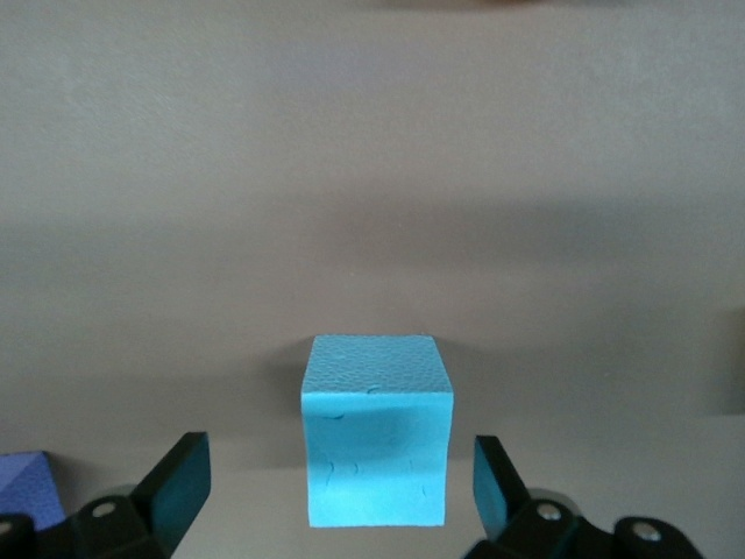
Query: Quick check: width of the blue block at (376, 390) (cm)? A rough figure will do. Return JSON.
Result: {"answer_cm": 6}
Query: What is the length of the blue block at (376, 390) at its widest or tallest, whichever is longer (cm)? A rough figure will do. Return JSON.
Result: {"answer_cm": 8}
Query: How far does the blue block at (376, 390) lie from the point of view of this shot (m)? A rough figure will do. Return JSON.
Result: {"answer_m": 0.18}
